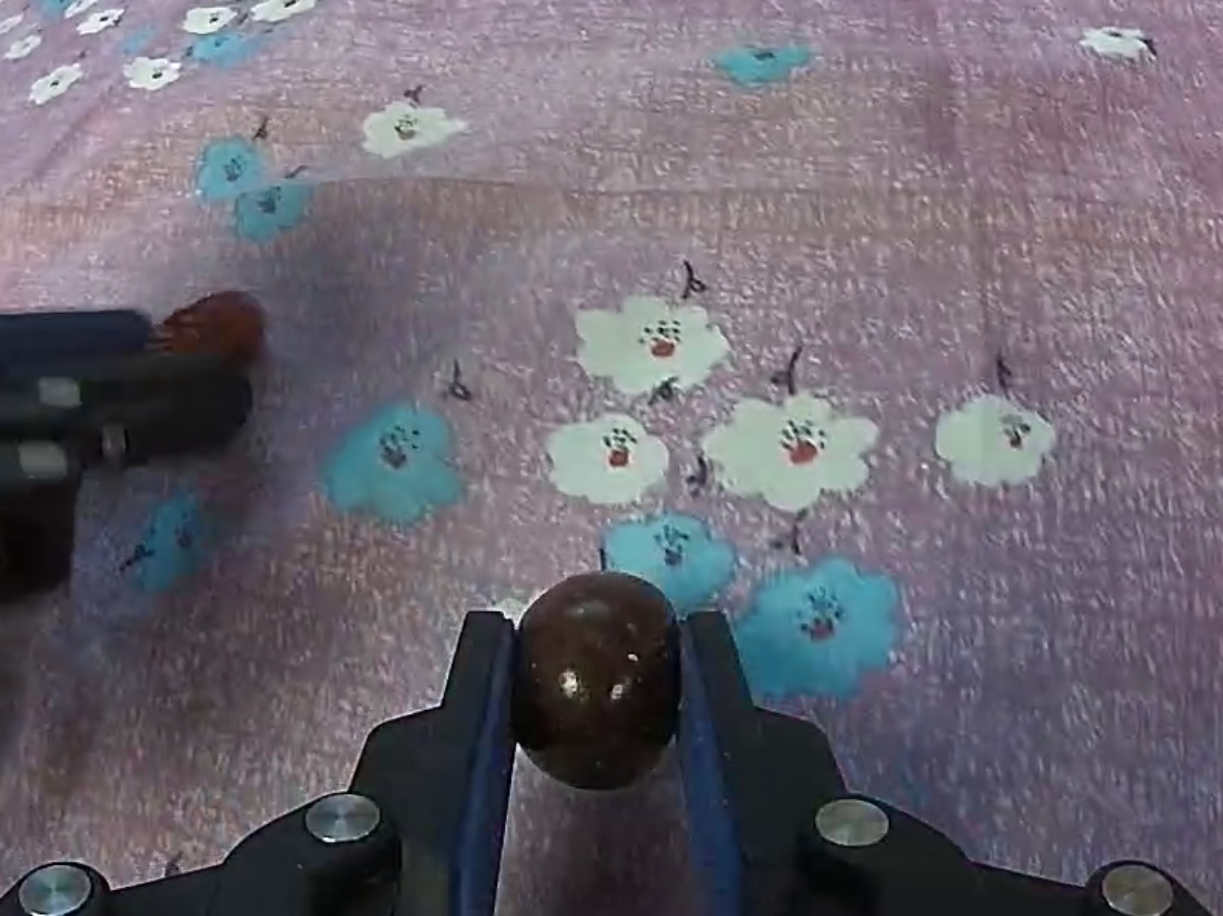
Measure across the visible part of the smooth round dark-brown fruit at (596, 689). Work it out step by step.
Physical size ≈ 2.8 cm
Edge pixels: (592, 790), (602, 571)
Size in pixels = sqrt((602 - 592)^2 + (790 - 571)^2) = 219 px
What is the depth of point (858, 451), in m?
0.151
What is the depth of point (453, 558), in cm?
15.4
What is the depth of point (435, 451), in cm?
16.7
